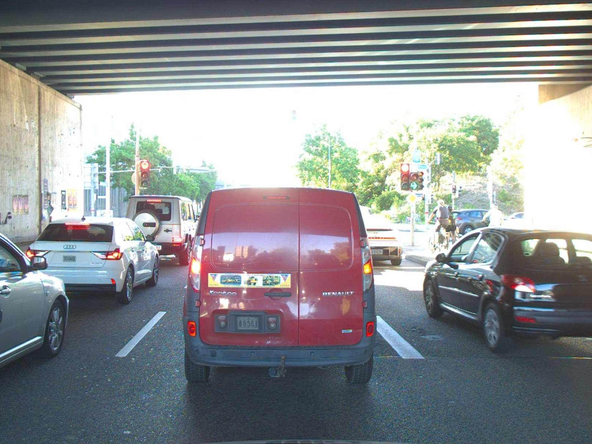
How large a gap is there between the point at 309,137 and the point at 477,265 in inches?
2594

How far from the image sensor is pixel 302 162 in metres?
74.4

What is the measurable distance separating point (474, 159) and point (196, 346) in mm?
71948

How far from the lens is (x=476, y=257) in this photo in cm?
863

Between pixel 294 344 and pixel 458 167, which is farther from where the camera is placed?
pixel 458 167

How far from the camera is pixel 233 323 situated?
506 centimetres

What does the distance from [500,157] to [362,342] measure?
52220 mm

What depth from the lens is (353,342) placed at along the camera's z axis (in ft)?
17.0

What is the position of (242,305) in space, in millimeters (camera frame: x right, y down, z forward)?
(-453, 667, 5029)

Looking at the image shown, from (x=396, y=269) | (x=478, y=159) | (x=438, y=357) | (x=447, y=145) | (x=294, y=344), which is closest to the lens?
(x=294, y=344)

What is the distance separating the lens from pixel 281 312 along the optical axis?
199 inches

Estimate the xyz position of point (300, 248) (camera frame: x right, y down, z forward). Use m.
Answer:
(0.04, 0.21, 5.08)

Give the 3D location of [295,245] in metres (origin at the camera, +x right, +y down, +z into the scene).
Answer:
(0.00, 0.19, 5.08)

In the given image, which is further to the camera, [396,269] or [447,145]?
[447,145]

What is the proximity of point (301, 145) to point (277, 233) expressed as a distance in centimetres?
7197

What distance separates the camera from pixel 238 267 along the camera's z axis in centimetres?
504

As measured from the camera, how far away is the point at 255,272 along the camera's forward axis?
504 centimetres

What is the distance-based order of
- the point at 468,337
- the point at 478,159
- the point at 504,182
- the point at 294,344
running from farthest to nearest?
the point at 478,159 > the point at 504,182 > the point at 468,337 > the point at 294,344

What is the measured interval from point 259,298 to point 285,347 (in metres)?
0.45

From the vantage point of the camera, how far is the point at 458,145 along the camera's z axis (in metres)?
69.9

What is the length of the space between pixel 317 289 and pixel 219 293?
83 centimetres

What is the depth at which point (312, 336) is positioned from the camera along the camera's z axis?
5030mm

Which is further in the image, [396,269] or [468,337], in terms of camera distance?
[396,269]
